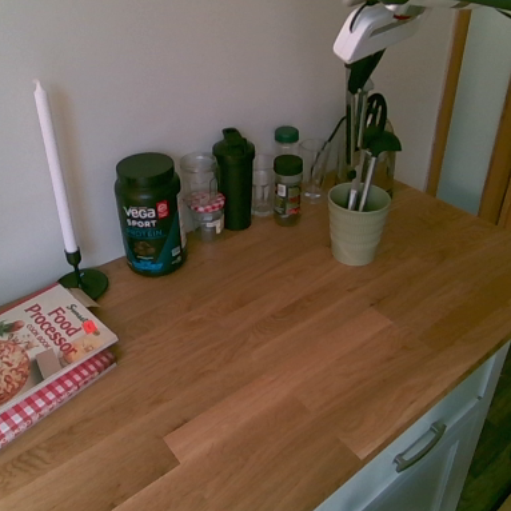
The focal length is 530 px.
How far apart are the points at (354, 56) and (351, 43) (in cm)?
2.5
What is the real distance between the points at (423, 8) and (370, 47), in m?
0.089
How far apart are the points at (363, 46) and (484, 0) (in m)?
0.270
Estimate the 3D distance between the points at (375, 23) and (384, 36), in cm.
6.1
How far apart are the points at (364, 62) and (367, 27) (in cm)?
11.3
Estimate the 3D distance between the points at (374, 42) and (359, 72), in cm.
8.6
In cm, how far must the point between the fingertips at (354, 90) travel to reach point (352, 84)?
1.7
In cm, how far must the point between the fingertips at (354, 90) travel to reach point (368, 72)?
4.6
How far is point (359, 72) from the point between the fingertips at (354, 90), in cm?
4.7
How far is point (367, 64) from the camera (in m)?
0.861
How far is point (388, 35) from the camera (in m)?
0.818
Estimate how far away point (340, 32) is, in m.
0.775
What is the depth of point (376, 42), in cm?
80.6
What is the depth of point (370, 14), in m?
0.749
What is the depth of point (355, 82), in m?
0.901
